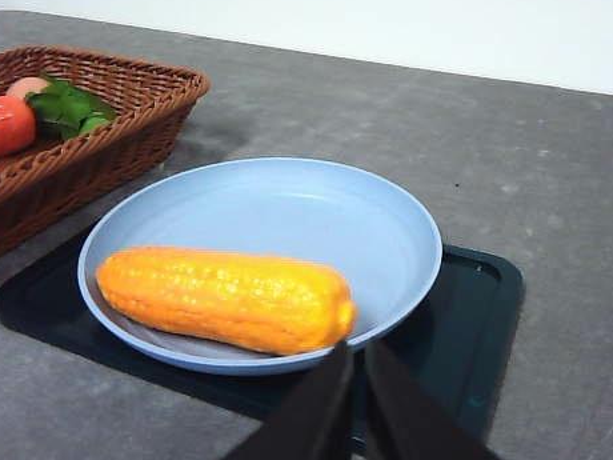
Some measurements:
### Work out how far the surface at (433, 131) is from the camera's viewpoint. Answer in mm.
561 millimeters

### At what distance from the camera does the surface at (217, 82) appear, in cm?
68.4 centimeters

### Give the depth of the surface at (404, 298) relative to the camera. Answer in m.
0.320 meters

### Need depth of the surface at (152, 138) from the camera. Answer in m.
0.461 meters

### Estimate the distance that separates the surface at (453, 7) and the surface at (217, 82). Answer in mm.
283 millimeters

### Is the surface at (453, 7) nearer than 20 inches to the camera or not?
no

